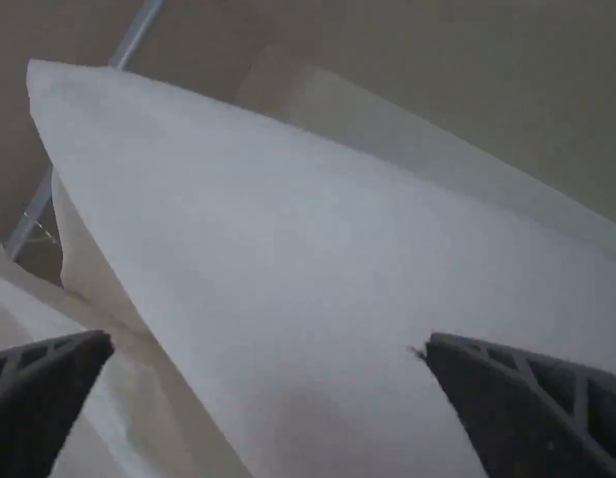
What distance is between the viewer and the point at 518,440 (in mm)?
85

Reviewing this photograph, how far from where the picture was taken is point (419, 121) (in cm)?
66.3

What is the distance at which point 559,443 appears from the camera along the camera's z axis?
0.075 metres

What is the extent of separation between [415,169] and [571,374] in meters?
0.602

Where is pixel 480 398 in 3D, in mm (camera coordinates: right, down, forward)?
(33, 30, 96)

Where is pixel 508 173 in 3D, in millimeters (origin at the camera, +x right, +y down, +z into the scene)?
(247, -78, 613)

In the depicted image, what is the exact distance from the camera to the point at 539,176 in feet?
1.895

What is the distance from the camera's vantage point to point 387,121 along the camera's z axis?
68.4 centimetres

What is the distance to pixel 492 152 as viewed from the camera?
0.608 metres

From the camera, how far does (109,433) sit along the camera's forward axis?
0.246 metres

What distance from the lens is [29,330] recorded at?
0.307 m

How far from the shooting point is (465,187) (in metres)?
0.638

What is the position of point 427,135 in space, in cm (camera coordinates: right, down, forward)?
(15.9, -13.5, 65.9)
